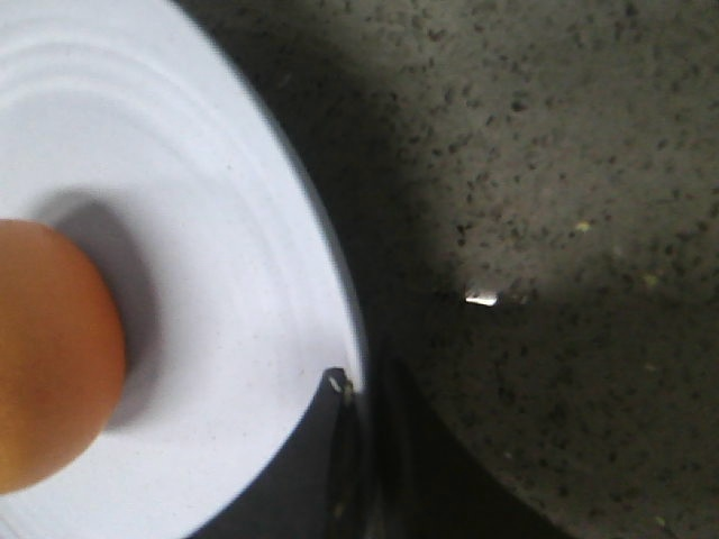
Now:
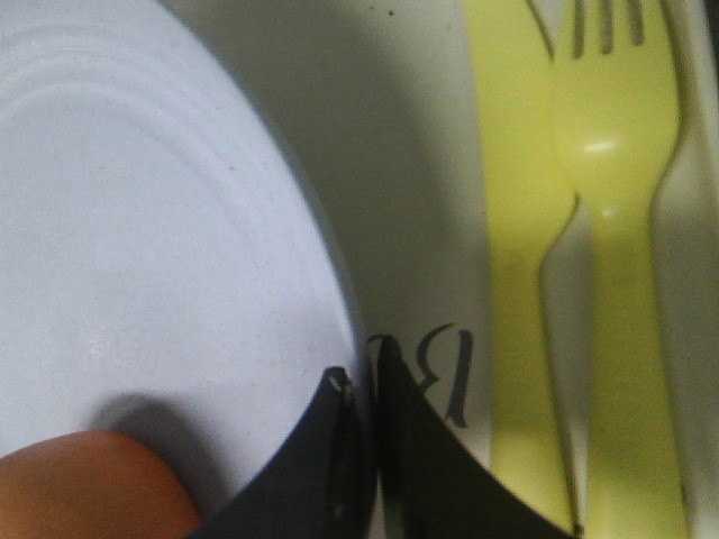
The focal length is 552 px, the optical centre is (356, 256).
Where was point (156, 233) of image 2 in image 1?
out of view
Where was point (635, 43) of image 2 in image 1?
out of view
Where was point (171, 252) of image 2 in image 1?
out of view
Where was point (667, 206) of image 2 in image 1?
out of view
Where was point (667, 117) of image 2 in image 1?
out of view
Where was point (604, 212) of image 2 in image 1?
out of view
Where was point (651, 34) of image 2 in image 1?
out of view
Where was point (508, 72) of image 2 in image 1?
out of view
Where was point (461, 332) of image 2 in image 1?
out of view
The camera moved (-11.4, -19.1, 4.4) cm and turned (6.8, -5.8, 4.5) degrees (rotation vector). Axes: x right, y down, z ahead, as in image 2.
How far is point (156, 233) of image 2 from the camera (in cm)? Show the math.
In image 1: out of view, so can't triangulate
Depth: about 15.0 cm
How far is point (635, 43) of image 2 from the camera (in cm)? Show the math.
In image 1: out of view, so can't triangulate
Depth: about 12.3 cm
